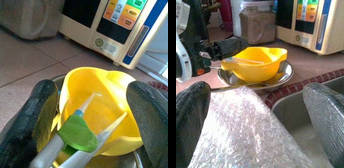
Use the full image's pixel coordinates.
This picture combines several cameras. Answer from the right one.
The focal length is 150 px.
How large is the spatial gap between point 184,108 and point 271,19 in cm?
48.8

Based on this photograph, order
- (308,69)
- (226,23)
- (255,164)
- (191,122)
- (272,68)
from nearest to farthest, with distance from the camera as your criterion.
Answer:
(191,122), (255,164), (272,68), (308,69), (226,23)

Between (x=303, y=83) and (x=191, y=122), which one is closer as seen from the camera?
(x=191, y=122)

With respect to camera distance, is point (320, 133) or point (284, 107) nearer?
point (320, 133)

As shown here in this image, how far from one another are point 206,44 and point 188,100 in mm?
161

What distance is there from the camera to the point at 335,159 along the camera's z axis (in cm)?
6.9

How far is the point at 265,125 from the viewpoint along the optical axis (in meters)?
0.183

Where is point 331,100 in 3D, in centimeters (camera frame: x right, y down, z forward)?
(3.5, 0.8, 7.2)

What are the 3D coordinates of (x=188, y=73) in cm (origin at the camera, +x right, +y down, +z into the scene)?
(-10.0, -1.4, 19.2)

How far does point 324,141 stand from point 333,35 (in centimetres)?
35.8

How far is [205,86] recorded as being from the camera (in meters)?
0.088

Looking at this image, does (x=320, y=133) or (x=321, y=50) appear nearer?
(x=320, y=133)

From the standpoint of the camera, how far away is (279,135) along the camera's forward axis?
17.2 cm

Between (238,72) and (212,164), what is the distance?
16.7 centimetres

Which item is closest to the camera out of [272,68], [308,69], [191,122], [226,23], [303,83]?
[191,122]

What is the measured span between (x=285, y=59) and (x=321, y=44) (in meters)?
0.133

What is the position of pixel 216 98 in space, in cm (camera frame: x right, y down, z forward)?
(-7.0, 2.4, 22.7)

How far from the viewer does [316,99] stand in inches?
3.30

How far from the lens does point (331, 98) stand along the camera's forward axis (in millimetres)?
73

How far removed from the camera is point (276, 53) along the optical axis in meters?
0.327

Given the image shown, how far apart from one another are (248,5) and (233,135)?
1.428 feet

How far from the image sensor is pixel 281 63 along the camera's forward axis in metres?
0.312

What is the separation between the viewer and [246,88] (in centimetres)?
24.2
